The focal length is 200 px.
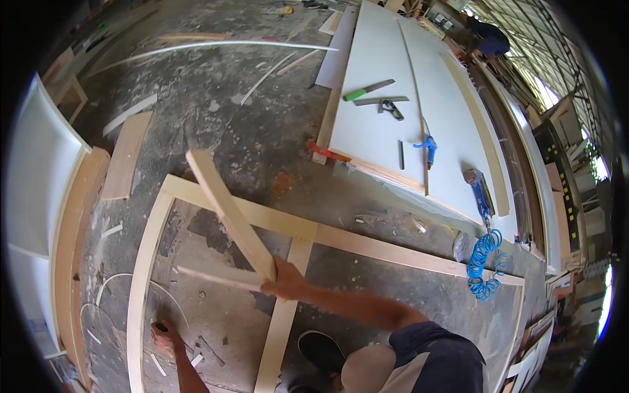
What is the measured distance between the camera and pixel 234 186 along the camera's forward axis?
0.613 metres

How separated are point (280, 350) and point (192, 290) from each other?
309 millimetres

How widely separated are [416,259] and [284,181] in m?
0.561

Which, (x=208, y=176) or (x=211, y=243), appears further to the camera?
(x=211, y=243)

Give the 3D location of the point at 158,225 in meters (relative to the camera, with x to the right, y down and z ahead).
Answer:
(-0.473, 0.053, 0.472)

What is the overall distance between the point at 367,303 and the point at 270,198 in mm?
422

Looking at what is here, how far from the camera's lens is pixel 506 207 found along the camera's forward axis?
63.6 cm

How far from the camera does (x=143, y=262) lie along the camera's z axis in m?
0.428

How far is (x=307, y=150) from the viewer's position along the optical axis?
27.70 inches

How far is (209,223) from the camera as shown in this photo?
1.832ft

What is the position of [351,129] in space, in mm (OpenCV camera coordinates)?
(108, -240, 578)

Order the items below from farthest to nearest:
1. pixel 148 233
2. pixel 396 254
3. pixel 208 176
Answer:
1. pixel 396 254
2. pixel 148 233
3. pixel 208 176

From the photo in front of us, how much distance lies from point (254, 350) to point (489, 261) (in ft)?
4.115

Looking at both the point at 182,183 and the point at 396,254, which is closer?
the point at 182,183

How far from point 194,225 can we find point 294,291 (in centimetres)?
37.9

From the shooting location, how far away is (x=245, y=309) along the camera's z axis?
1.695ft

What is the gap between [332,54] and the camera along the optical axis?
0.885m

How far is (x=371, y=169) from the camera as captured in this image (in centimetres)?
59.1

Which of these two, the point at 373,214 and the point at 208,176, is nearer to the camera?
the point at 208,176

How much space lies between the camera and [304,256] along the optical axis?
56.1 centimetres

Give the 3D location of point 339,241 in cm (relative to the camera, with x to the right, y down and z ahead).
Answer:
(7.5, 10.6, 63.3)

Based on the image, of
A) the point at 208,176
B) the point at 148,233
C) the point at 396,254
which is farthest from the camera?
the point at 396,254

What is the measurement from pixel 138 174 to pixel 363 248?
0.851 meters
